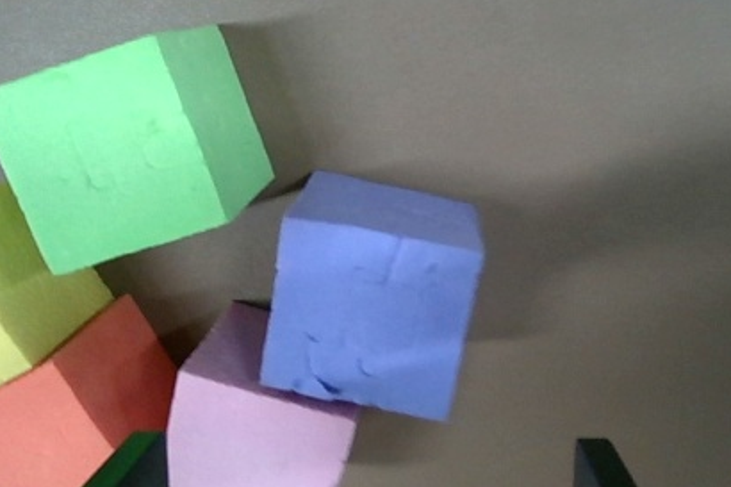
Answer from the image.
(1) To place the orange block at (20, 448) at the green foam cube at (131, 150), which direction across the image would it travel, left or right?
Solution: right
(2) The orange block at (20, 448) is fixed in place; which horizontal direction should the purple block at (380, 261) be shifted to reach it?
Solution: left
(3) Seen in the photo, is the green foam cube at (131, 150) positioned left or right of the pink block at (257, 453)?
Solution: left
